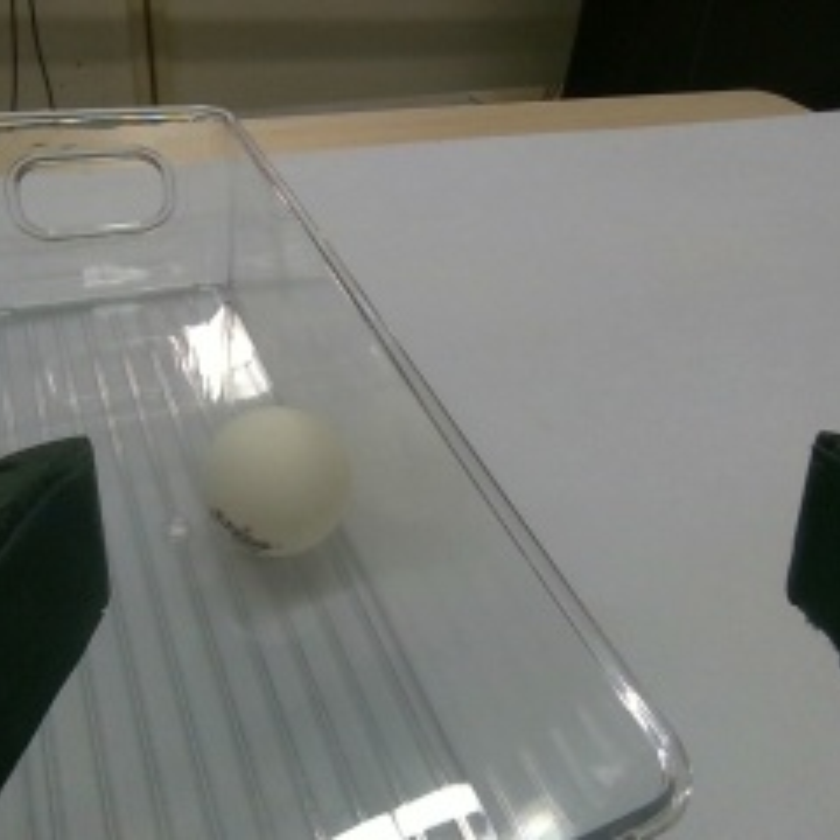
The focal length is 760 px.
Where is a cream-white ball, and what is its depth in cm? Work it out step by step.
Position in the image: (278, 481)
Edges: (276, 407), (276, 554)
Apparent span = 554 − 407 = 147 px
Real span ≈ 3.9 cm
Distance from the camera = focal length × real span / apparent span = 760 × 3.9 / 147 = 20.2 cm
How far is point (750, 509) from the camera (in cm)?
25.5
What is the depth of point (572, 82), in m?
1.430
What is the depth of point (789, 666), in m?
0.212
